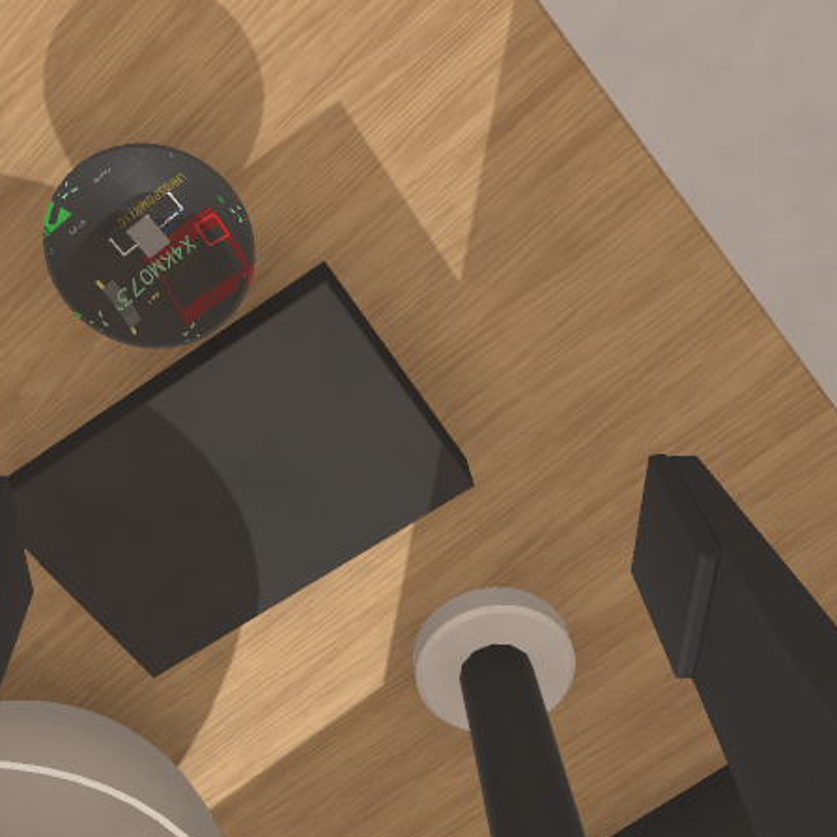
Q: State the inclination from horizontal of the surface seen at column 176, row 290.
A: Around 42 deg.
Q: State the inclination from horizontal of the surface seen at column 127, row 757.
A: Around 76 deg.
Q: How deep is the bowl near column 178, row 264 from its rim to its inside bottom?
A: Around 2.3 cm.
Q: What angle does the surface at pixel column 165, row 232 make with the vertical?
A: Around 90 deg.
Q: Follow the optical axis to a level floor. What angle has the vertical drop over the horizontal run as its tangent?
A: Around 64 deg.
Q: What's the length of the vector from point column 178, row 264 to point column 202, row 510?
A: Around 12.0 cm.
